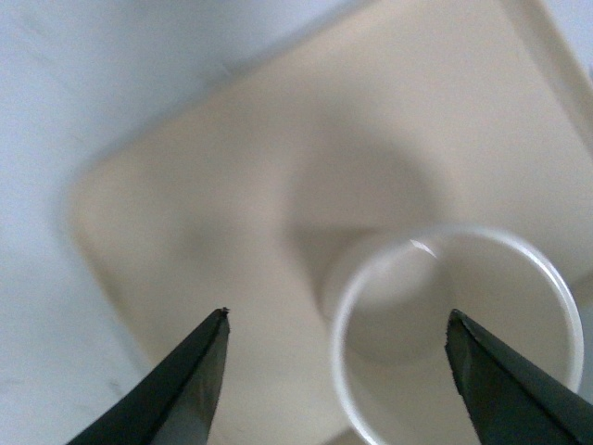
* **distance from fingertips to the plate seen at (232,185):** 5.1 in
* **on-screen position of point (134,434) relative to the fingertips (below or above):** below
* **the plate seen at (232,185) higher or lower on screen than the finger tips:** higher
